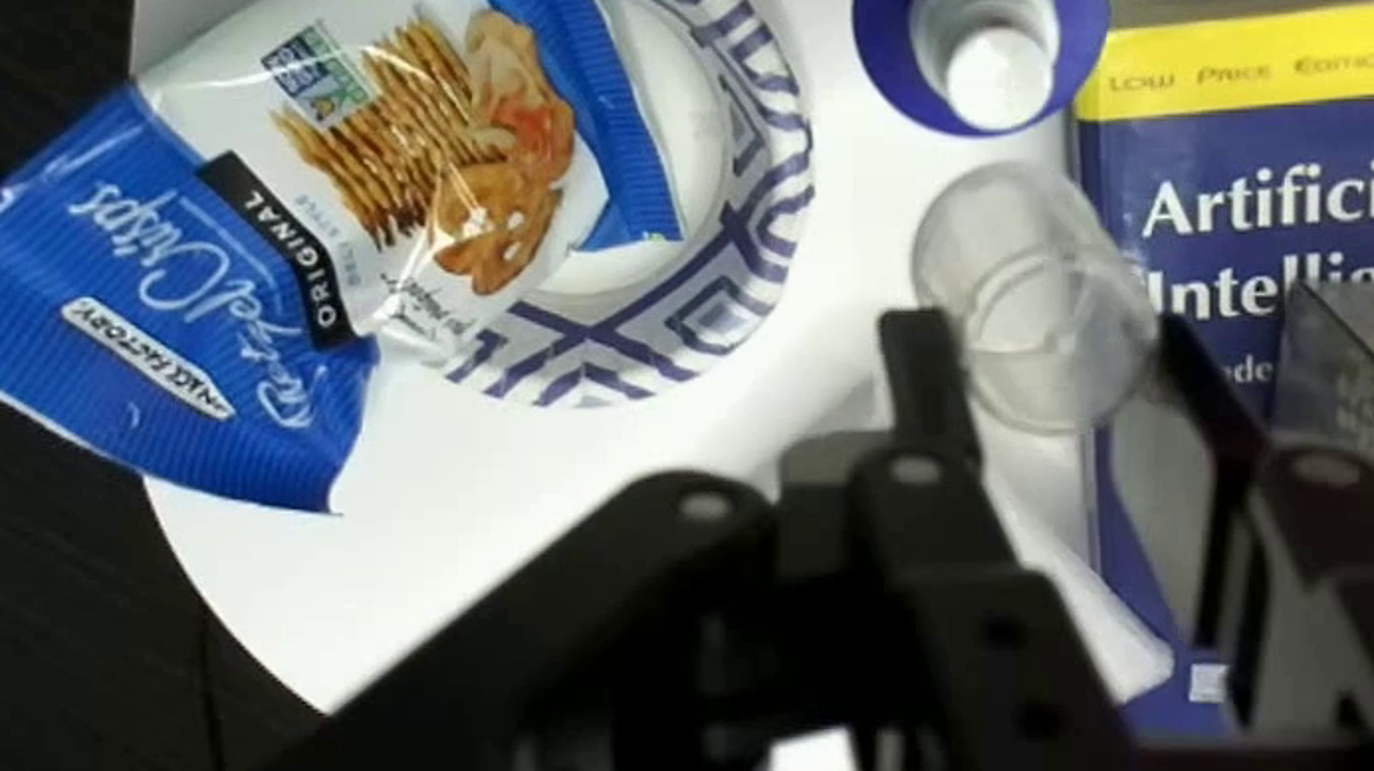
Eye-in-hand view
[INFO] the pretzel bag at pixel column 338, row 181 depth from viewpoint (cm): 37.4
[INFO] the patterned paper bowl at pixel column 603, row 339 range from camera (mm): 448
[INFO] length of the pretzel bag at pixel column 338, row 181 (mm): 177
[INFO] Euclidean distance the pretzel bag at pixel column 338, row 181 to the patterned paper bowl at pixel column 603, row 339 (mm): 106
